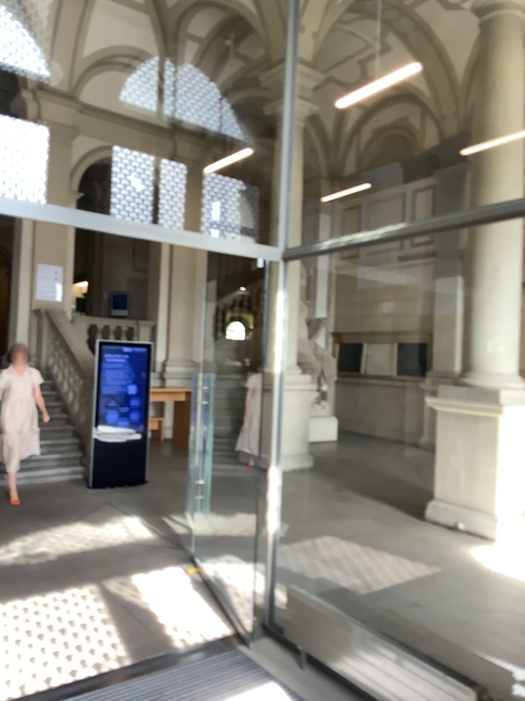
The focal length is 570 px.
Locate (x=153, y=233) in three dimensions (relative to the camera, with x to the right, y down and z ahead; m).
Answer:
(-0.60, -0.61, 3.18)

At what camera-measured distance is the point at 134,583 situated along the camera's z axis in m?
4.03

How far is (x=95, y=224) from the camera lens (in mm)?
2893

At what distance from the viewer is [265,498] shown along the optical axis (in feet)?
11.7

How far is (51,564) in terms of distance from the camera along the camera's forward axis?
14.1ft

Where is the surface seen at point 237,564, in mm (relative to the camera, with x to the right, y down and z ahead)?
(-187, 1749, 4523)

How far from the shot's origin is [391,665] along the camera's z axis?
252 cm

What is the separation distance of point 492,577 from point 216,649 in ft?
7.73

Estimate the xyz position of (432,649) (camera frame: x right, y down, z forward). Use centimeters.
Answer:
(100, 179, 334)

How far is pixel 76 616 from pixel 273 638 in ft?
3.99

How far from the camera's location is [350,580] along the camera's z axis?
169 inches

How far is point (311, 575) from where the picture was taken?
4.39 metres

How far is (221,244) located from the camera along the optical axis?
11.2ft

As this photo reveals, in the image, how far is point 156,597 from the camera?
3832 millimetres
